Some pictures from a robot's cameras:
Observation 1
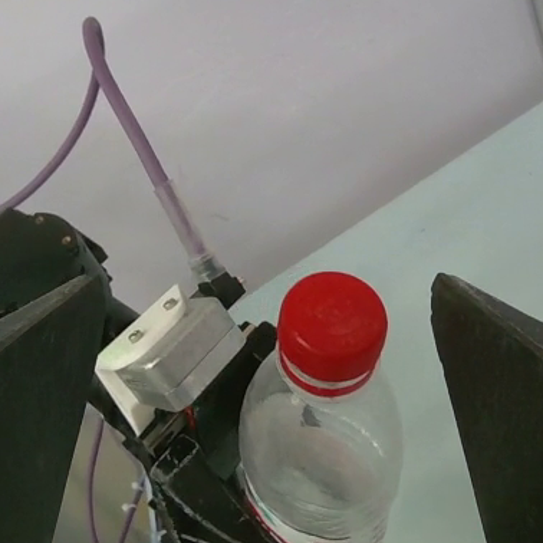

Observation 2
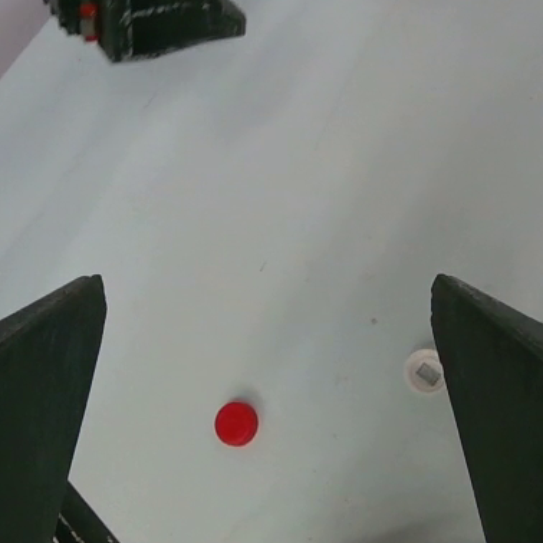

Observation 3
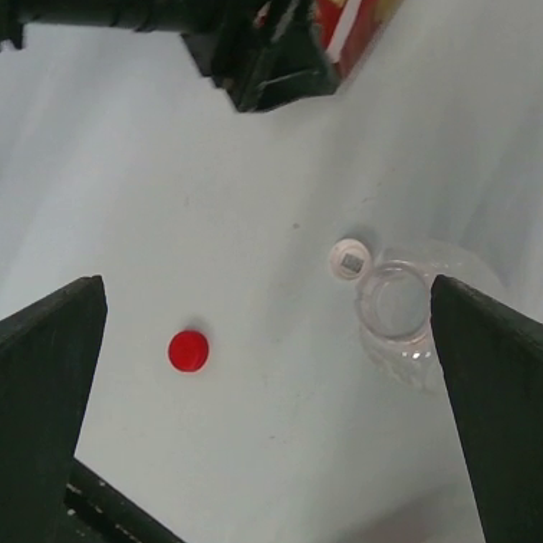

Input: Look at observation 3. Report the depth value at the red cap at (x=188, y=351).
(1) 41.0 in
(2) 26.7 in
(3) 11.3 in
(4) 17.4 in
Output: (4) 17.4 in
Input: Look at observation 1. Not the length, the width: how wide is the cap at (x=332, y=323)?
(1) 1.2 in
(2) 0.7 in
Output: (1) 1.2 in
